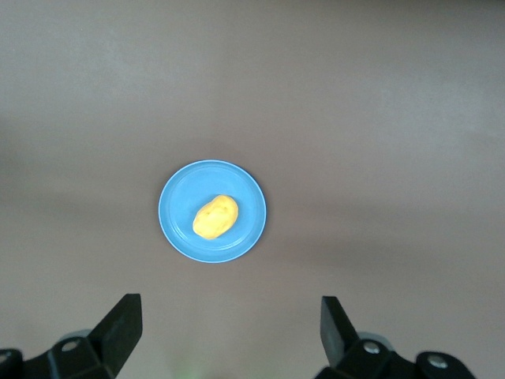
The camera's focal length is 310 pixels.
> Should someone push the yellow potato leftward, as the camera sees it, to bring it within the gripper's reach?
no
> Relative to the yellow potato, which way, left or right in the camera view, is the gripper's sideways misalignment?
right
